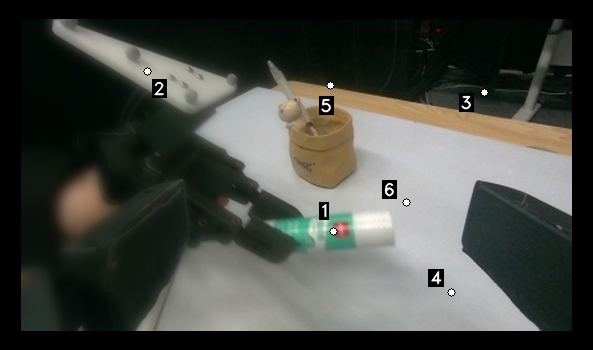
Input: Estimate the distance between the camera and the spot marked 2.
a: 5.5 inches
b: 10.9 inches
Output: a
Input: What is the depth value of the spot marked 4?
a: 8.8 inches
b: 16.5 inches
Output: a
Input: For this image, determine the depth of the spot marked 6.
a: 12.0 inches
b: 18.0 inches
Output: a
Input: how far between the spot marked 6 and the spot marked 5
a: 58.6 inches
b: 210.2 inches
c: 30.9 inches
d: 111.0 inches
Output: a
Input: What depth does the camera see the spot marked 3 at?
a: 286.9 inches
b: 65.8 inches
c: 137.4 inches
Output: b
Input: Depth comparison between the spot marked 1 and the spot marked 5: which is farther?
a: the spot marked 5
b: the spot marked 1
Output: a
